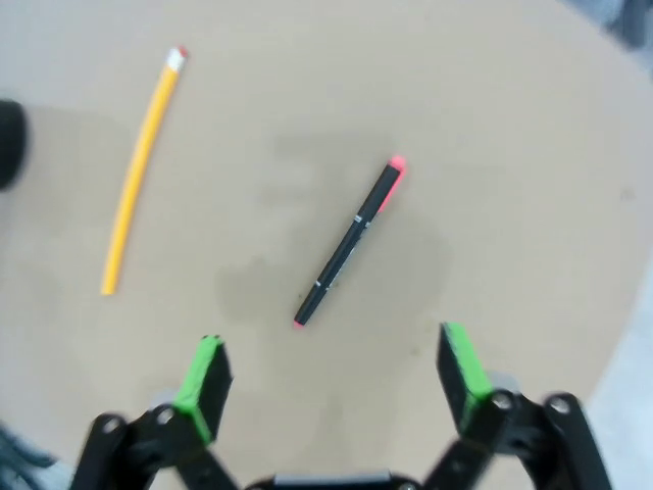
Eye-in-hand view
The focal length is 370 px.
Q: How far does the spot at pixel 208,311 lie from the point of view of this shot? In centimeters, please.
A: 25.5 centimeters.
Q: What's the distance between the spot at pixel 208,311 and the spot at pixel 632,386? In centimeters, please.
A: 46.4 centimeters.
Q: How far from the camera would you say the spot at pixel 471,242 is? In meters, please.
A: 0.258 meters.
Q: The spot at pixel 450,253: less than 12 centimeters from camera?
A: No.
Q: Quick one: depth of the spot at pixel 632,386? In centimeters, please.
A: 31.0 centimeters.
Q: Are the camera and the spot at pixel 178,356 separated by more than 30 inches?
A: No.
